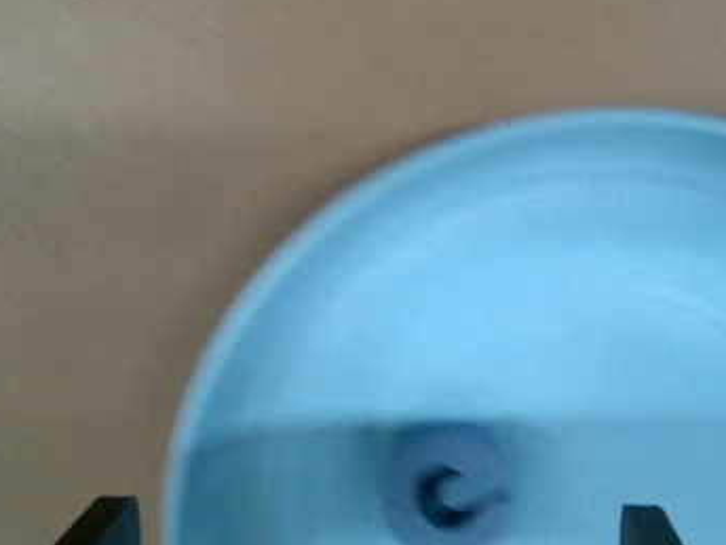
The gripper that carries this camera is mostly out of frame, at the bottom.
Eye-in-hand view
is the blue plate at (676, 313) more right than the gripper fingers
Return a boolean.
True
How far forward, along the gripper's axis, is the blue plate from the tips of the jaws?
3.3 cm
Report the blue plate's offset above or below the gripper's aim line in the gripper's own frame.
4.1 cm up
